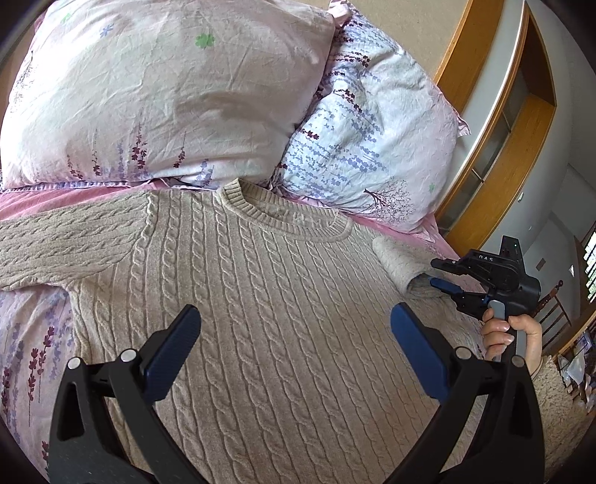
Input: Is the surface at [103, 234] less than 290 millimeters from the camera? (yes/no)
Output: Yes.
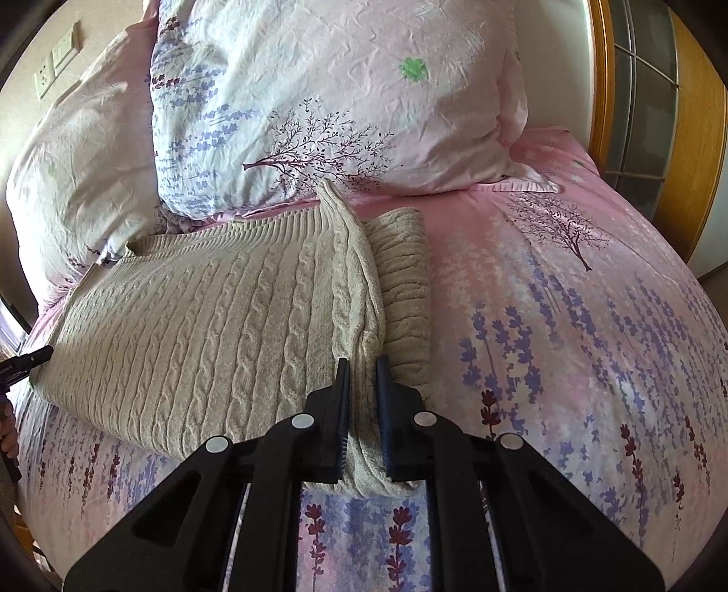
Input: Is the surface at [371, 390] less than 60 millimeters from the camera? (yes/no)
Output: No.
